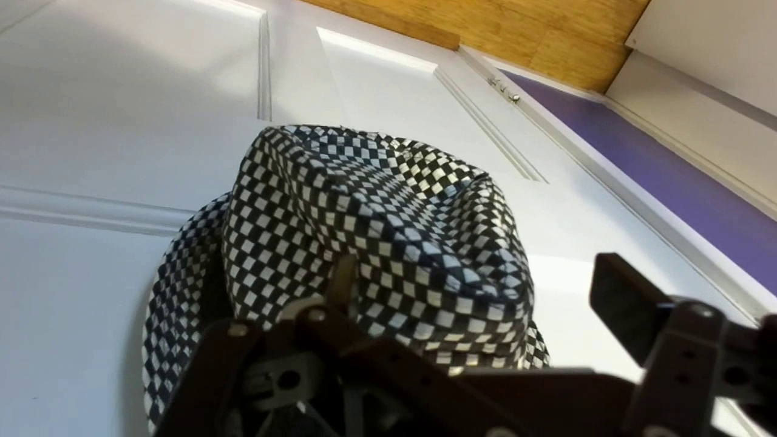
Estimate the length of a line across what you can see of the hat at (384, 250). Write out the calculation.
Real span ≈ 19.1 cm
Edge pixels: (152, 289), (515, 229)
Apparent span = sqrt((515 - 152)^2 + (289 - 229)^2) = 368 px
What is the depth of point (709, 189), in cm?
94.7
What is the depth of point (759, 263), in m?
0.664
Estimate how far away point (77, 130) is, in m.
0.355
